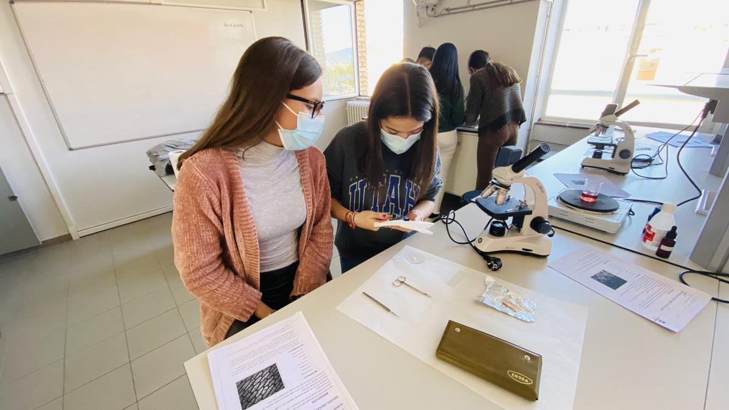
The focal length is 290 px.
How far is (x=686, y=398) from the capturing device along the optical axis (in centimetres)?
57

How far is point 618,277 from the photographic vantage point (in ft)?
2.93

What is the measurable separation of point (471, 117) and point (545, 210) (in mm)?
1909

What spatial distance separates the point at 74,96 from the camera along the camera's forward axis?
2498 millimetres

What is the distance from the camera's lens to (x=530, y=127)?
315 cm

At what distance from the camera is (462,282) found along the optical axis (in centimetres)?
87

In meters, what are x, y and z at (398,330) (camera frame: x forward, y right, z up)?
(0.72, 0.08, -0.30)

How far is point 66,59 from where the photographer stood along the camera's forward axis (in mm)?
2412

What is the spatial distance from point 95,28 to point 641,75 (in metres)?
4.73

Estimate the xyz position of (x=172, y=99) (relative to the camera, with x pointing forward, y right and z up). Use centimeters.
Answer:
(295, -192, 106)

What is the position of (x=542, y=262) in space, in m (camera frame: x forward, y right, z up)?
(0.97, 0.59, -0.19)

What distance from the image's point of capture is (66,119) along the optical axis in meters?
2.52

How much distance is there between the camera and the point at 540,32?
2.63 metres

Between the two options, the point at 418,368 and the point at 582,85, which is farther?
the point at 582,85

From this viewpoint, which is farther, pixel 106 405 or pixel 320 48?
pixel 320 48

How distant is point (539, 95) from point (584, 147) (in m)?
1.04

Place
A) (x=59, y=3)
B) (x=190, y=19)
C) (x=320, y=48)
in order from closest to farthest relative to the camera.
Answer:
(x=59, y=3), (x=190, y=19), (x=320, y=48)

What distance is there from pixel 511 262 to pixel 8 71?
3669 mm

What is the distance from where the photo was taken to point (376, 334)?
0.71 metres

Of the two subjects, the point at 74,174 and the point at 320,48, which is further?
the point at 320,48

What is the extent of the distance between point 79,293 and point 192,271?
2049 millimetres

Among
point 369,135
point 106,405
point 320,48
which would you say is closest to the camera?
point 369,135

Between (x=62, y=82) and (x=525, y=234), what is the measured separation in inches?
139
